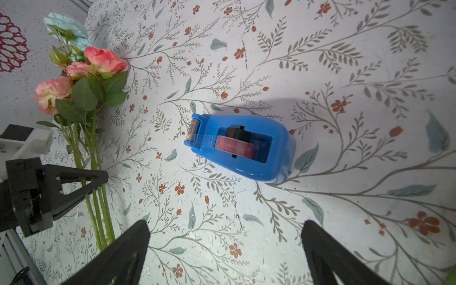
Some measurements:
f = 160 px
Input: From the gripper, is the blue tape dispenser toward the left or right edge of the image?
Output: right
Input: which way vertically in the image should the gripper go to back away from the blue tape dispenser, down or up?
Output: down
